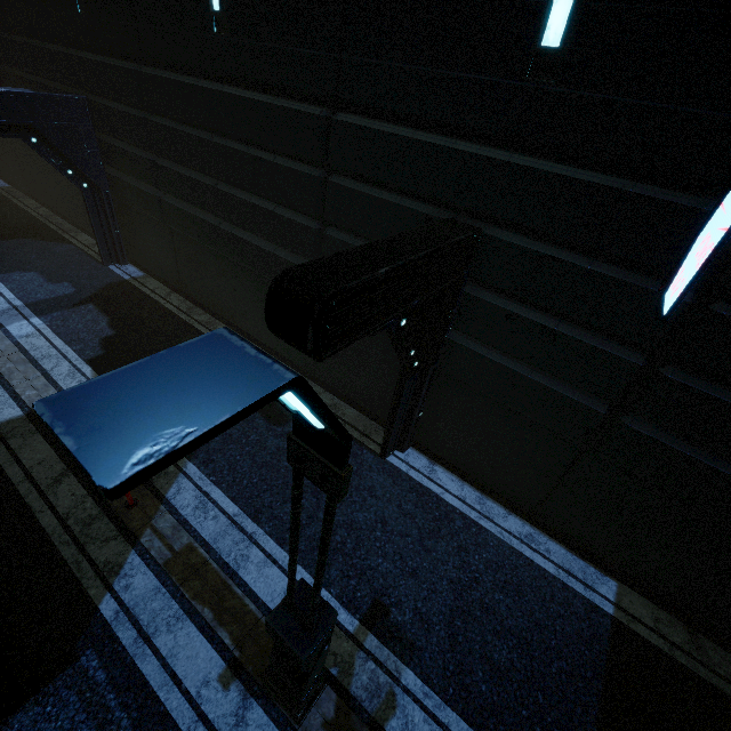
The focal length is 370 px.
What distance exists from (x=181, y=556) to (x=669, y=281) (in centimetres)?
761

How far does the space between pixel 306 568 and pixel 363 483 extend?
6.37 feet

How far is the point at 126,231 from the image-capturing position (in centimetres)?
1280

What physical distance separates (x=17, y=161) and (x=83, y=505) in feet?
60.9

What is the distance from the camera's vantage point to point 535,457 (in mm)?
6750

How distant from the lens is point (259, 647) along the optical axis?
5070 millimetres

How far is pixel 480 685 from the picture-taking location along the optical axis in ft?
16.8

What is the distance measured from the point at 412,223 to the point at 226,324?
7236mm

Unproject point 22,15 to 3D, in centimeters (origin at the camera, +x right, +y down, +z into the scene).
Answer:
(-1029, -1049, 1095)

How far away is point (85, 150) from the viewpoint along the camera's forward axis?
10.8m

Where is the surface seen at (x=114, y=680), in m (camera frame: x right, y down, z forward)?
(-3.16, 3.97, 4.61)

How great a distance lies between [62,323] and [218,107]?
717 cm

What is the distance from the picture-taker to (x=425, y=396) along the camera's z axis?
7184 mm

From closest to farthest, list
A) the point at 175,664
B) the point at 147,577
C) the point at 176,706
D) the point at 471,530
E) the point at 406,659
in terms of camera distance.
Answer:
1. the point at 176,706
2. the point at 175,664
3. the point at 406,659
4. the point at 147,577
5. the point at 471,530

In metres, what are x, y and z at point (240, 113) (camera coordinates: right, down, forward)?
(-2.48, -4.99, 7.24)

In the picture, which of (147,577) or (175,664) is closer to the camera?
(175,664)

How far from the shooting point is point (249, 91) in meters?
6.99

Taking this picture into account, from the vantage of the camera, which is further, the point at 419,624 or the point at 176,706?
the point at 419,624

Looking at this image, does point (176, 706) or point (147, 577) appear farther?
point (147, 577)

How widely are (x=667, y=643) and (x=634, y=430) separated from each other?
147 inches

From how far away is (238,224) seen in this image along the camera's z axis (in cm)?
870

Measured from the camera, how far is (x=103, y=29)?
898 cm

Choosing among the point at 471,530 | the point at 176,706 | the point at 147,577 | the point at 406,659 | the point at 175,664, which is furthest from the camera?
the point at 471,530
